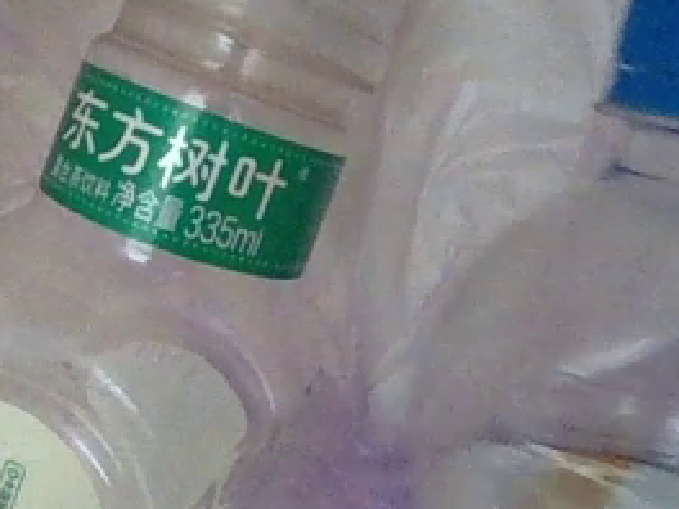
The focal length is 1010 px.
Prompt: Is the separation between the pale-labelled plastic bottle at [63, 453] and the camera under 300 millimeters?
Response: yep

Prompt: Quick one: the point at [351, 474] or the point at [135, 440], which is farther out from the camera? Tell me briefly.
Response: My answer is the point at [351, 474].

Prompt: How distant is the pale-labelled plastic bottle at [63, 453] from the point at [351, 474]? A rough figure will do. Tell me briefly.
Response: Around 62 millimeters, point to point.

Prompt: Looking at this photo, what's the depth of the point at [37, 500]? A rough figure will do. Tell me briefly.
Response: The depth is 129 millimeters.

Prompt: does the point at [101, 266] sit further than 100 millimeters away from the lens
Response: yep

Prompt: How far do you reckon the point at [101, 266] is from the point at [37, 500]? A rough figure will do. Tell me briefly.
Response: About 33 millimeters.

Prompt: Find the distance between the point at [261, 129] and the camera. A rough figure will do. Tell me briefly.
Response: About 137 millimeters.

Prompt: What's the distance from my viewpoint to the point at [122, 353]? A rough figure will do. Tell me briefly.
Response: The camera is 136 millimeters from the point at [122, 353].

